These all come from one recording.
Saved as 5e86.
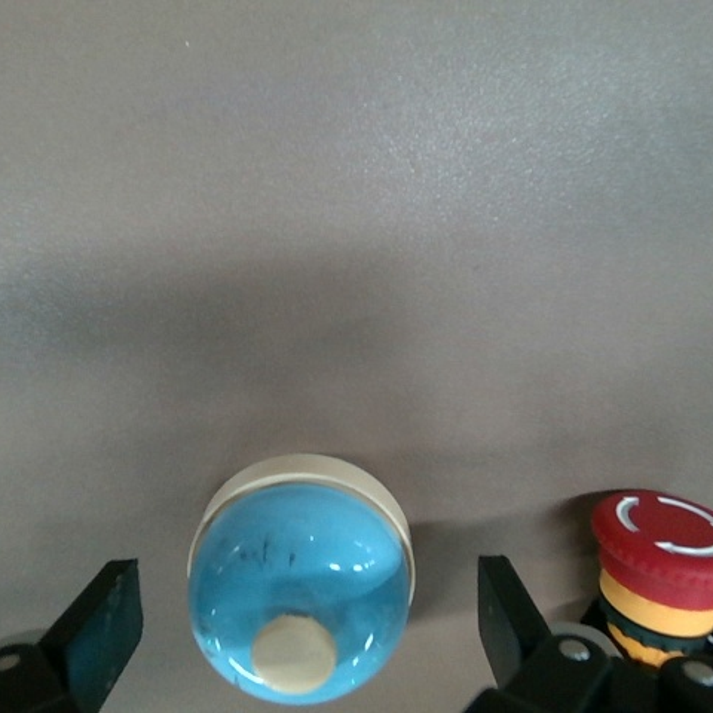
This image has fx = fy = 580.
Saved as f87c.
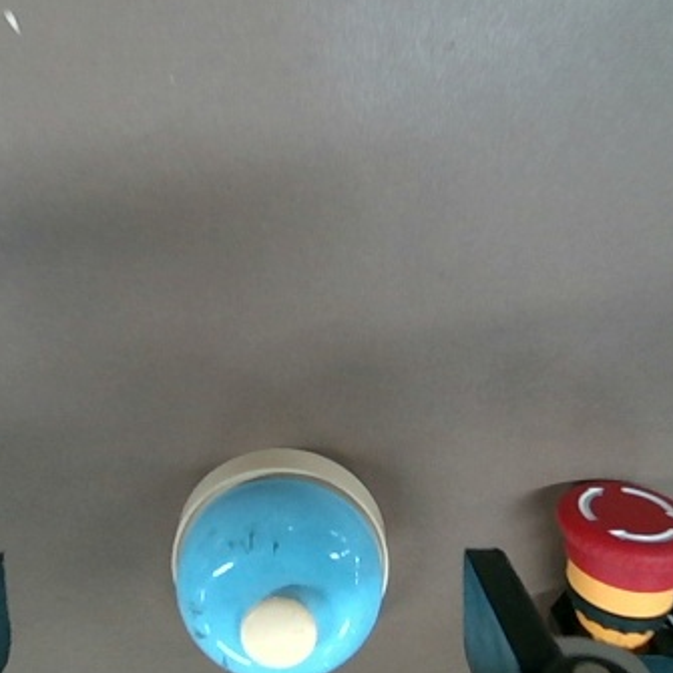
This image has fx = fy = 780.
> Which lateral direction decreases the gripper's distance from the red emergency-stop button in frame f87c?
Right
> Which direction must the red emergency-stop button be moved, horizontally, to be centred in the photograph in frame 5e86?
Left
